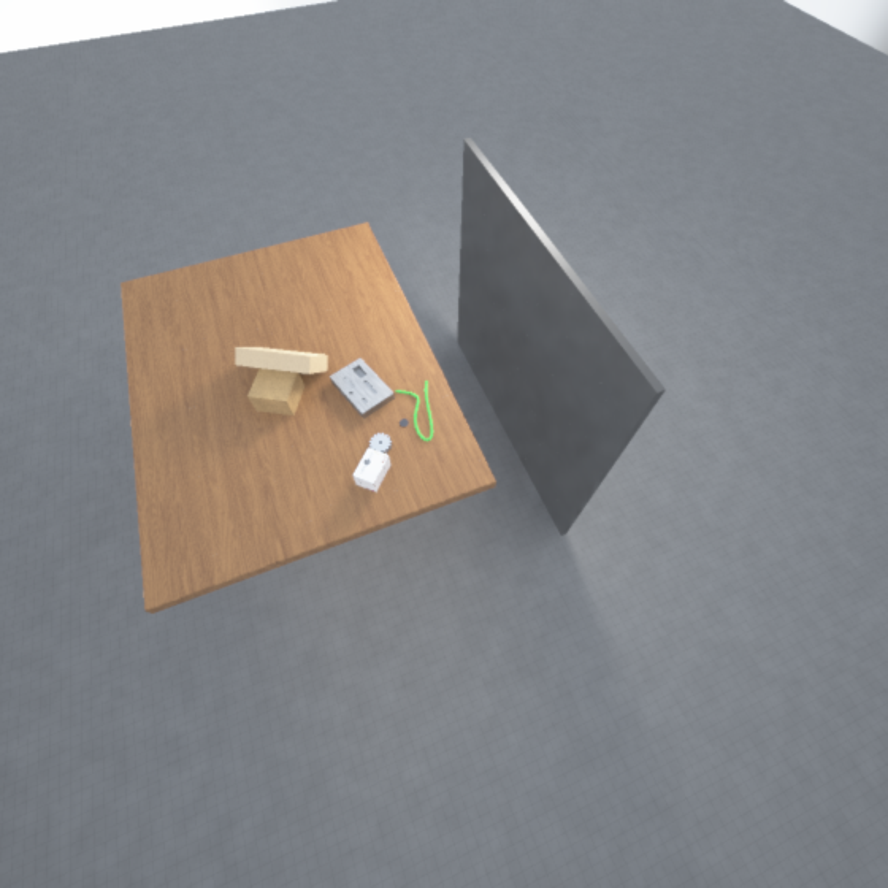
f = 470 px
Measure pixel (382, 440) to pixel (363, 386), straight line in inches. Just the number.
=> 6
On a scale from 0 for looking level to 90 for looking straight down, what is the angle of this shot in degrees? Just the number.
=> 60
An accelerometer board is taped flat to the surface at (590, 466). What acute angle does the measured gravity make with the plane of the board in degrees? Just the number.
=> 0
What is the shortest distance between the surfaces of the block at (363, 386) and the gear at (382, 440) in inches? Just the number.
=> 2
